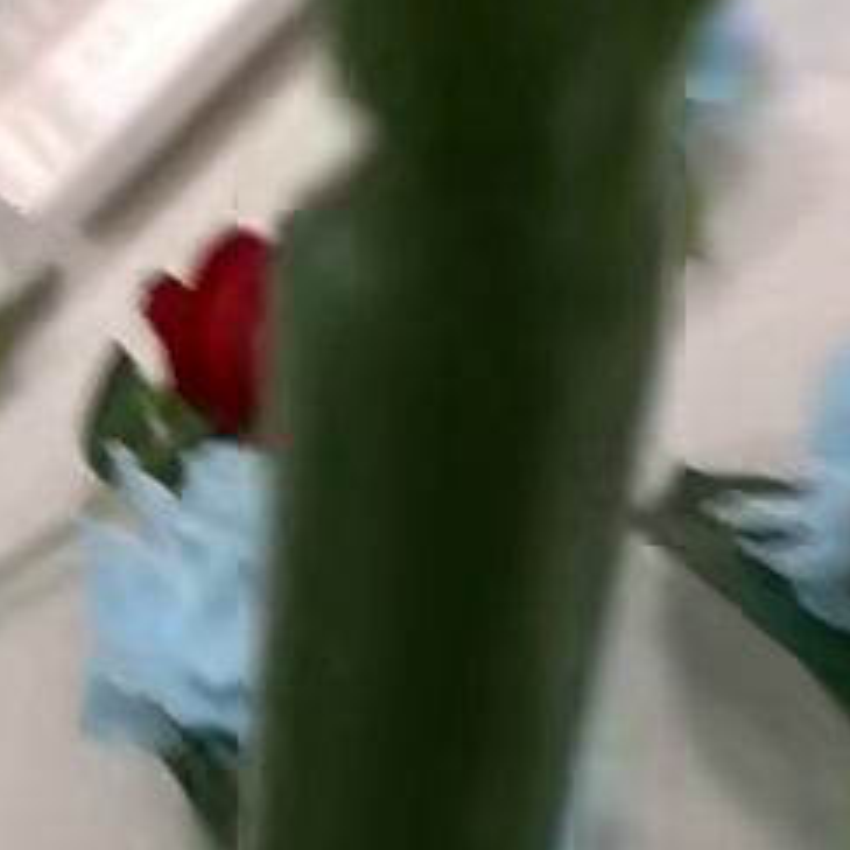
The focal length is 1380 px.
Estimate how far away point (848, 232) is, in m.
0.413
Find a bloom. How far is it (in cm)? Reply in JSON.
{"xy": [215, 337], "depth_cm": 46.7}
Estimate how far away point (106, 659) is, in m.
0.331
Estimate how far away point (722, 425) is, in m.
0.398
